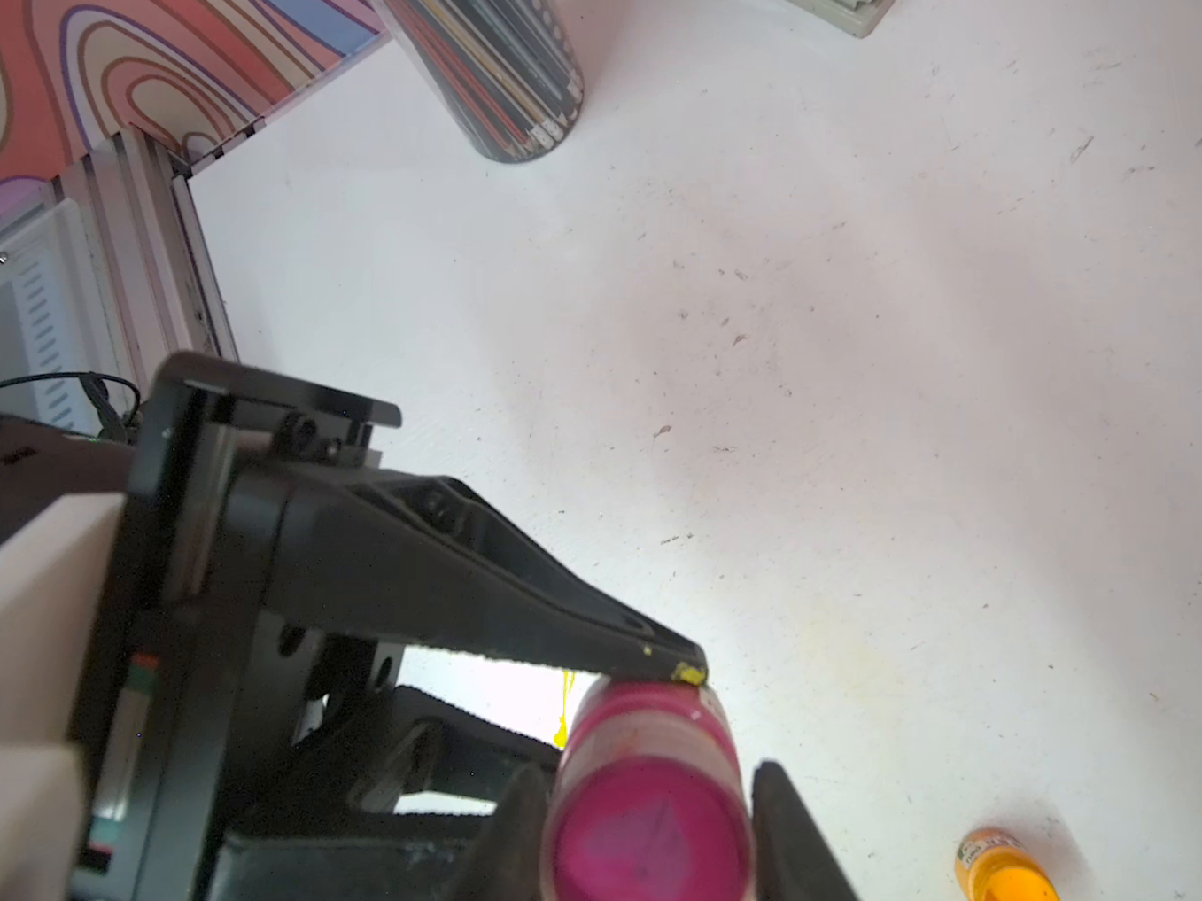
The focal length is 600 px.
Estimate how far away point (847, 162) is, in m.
0.337
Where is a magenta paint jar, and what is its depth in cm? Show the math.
Location: (650, 834)
Edges: (545, 827), (751, 836)
Span in the image = √((751 − 545)² + (836 − 827)²) = 206 px
Actual span ≈ 2.9 cm
Depth = focal length × actual span / span in the image = 600 × 2.9 / 206 = 8.4 cm
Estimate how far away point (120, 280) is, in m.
0.428
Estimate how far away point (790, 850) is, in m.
0.074
